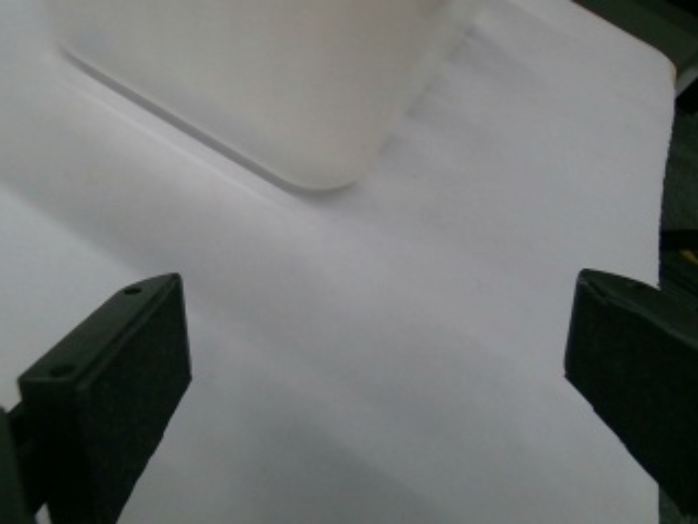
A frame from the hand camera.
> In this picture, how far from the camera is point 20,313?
Depth: 13 centimeters.
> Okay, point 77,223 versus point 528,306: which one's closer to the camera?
The closer one is point 77,223.
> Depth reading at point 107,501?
Estimated at 6 centimeters.
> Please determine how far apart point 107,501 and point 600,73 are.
About 36 centimeters.
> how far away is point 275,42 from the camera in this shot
13 centimeters.
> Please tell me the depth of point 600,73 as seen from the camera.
Roughly 32 centimeters from the viewpoint.
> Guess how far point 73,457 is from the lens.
Roughly 6 centimeters.
